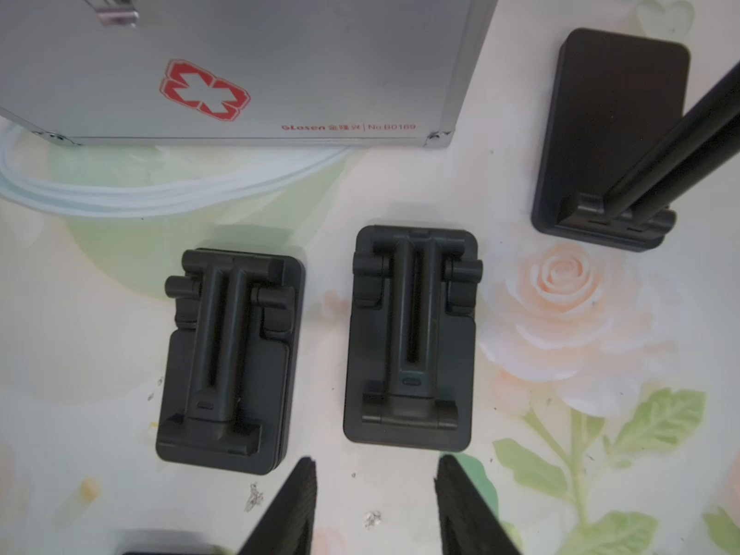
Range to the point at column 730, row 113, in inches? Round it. 4 in.
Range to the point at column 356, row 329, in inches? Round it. 7 in.
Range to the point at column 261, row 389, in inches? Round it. 7 in.
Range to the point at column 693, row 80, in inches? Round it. 7 in.
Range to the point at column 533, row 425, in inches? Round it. 7 in.
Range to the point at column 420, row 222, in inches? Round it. 8 in.
